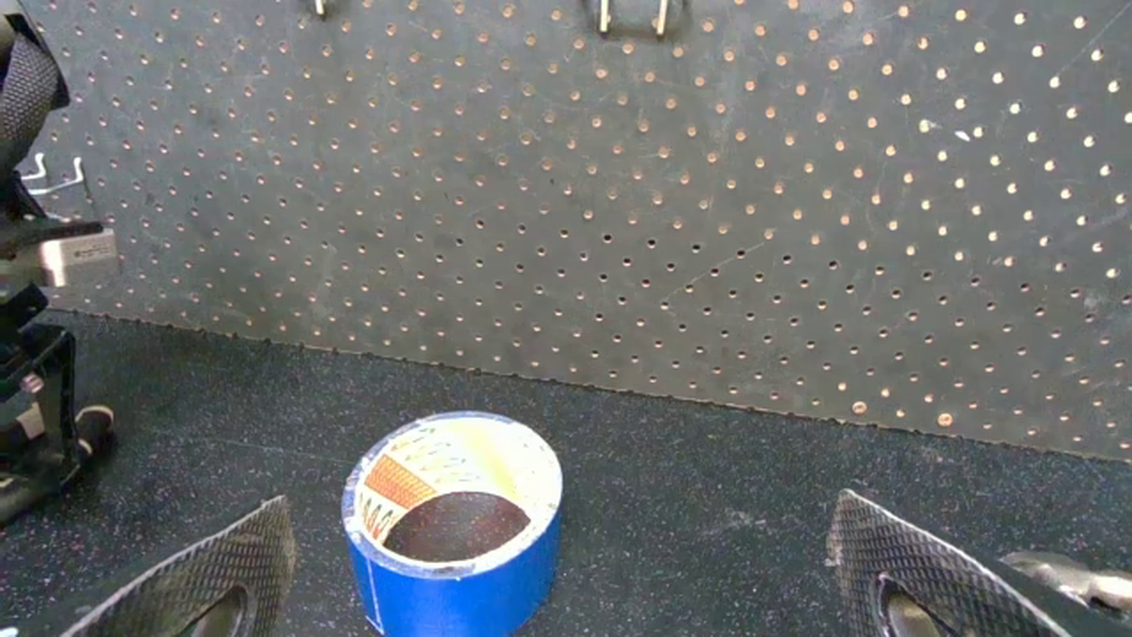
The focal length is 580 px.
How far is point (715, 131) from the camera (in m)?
0.304
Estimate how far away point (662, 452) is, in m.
0.335
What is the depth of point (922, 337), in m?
0.333
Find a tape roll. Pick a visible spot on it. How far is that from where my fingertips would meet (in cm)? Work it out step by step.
Where the fingertips would meet: at (564, 502), depth: about 9.9 cm
Tape roll: at (453, 485), depth: about 29.0 cm
Ahead = object depth - fingertip depth = 29.0 - 9.9 = 19.1 cm
Right of the fingertips: about -5.5 cm
Down from the fingertips: about 5.0 cm
Total distance = sqrt(ahead^2 + right^2 + down^2) = sqrt(19.1^2 + (-5.5)^2 + 5.0^2) = 20.5 cm
